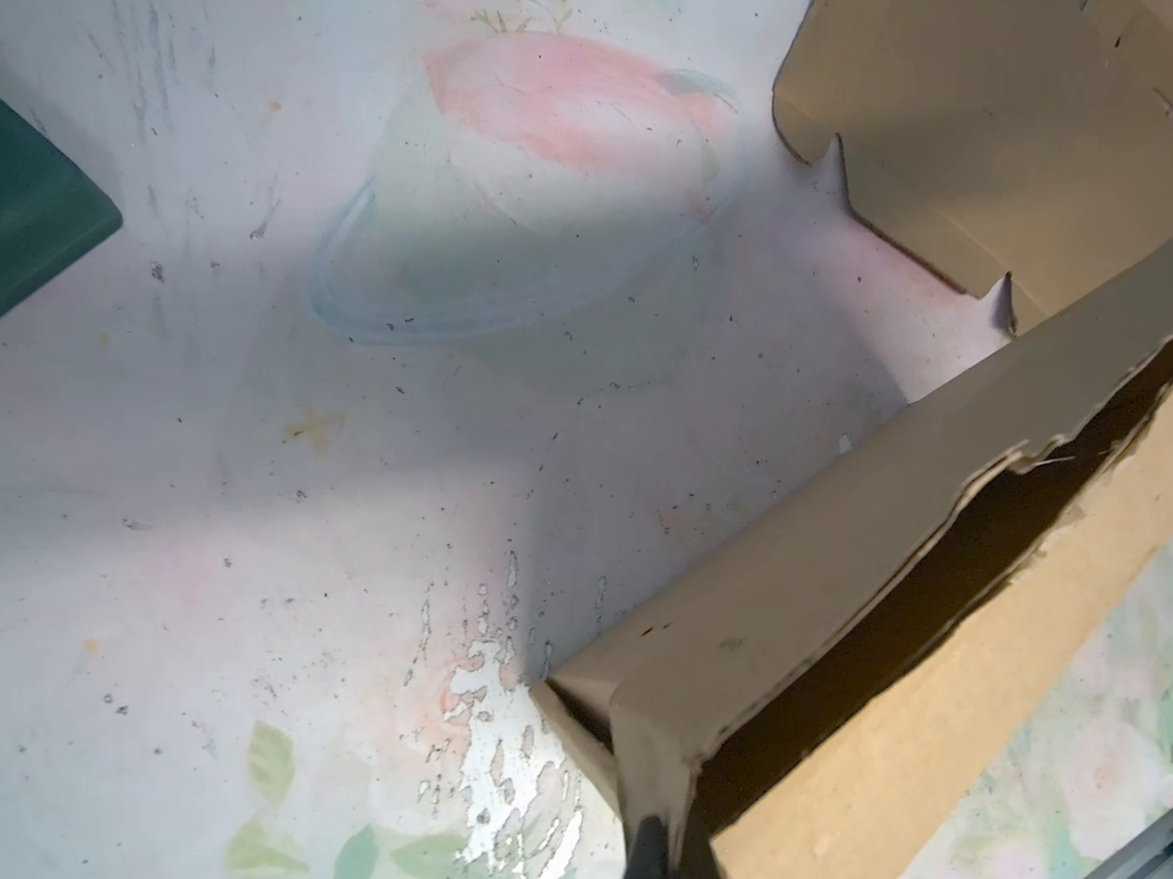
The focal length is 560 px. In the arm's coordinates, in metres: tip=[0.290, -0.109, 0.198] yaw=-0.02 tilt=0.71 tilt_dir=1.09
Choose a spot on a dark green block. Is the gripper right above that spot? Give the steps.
Dark green block: pixel (38, 208)
Spot straight below the gripper: (519, 692)
Offset right in the image ≈ -0.184 m
Offset up in the image ≈ 0.177 m
Image right, in the arm's axes = (cos(yaw), sin(yaw)) = (cos(-0.02), sin(-0.02)) = (1.000, -0.020)
Image up, in the arm's axes = (-sin(yaw), cos(yaw)) = (0.020, 1.000)
Move = offset right × image right + offset up × image up = -0.184 × (1.000, -0.020) + 0.177 × (0.020, 1.000) = (-0.180, 0.181) m
Target = tip + move = (0.290, -0.109) + (-0.180, 0.181) = (0.110, 0.072) m
Distance to move = √((-0.180)² + 0.181²) = 0.255 m
Lined up (within 0.02 m)? 0.255 ≥ 0.02, so no
